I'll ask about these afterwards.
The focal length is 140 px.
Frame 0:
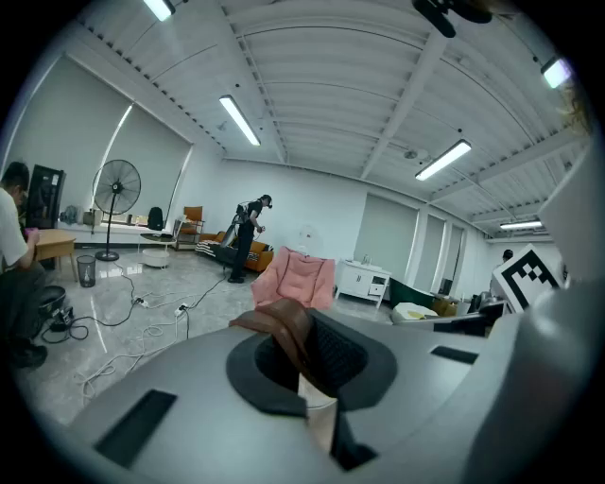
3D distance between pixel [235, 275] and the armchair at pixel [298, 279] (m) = 1.29
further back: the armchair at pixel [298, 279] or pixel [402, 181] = pixel [402, 181]
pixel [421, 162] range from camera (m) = 1.93
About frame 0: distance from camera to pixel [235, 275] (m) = 2.15
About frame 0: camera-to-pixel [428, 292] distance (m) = 2.91
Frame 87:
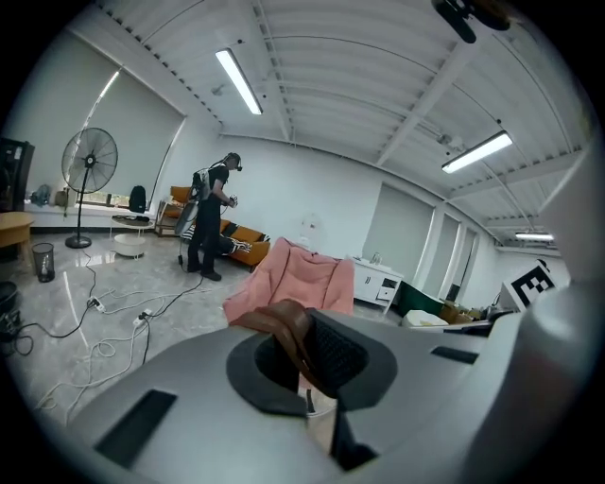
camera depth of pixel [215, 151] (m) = 2.86
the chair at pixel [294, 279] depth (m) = 1.00
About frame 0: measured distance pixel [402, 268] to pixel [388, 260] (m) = 0.45
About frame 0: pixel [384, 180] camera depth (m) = 2.94
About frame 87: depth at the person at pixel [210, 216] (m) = 1.48
